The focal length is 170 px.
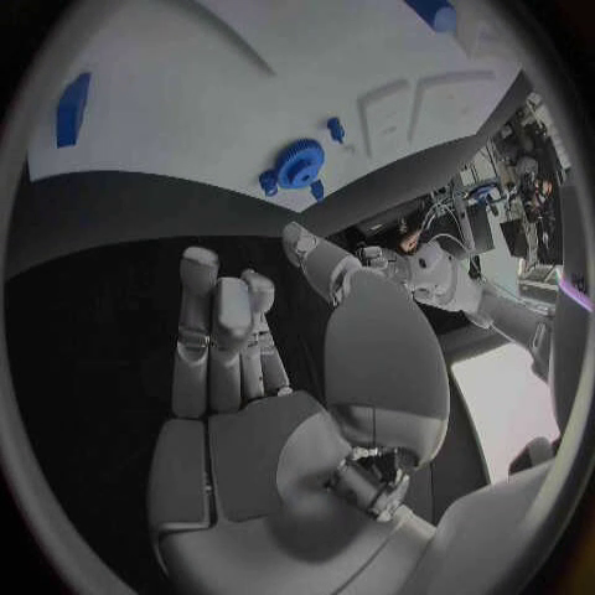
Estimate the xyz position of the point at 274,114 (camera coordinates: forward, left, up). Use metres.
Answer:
(0.104, 0.015, 0.119)

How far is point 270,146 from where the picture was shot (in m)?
0.139

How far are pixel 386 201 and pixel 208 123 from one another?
548 millimetres

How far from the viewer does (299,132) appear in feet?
0.429

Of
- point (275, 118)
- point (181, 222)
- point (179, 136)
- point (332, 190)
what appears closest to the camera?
point (179, 136)

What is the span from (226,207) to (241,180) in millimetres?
64

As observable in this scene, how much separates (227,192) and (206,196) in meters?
0.027

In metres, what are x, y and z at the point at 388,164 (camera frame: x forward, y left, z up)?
(0.236, -0.173, 0.193)

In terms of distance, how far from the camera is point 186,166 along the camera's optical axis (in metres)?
0.114

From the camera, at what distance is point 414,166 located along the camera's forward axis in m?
0.257

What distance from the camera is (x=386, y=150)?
0.184 m

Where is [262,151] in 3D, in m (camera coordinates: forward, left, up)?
(0.141, 0.030, 0.117)

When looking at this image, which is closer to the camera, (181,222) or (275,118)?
(275,118)

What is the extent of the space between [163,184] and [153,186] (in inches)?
0.42

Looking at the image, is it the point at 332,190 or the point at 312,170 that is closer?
the point at 312,170

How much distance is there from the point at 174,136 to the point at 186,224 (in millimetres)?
149

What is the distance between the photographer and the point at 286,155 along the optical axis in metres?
0.145

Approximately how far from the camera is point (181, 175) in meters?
0.120

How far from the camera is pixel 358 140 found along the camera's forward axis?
162 mm

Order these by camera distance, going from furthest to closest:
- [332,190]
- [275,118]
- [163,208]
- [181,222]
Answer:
[332,190]
[181,222]
[163,208]
[275,118]

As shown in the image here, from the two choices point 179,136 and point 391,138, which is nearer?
point 179,136

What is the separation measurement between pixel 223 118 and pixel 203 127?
0.016 metres

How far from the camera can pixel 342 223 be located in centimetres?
59.5
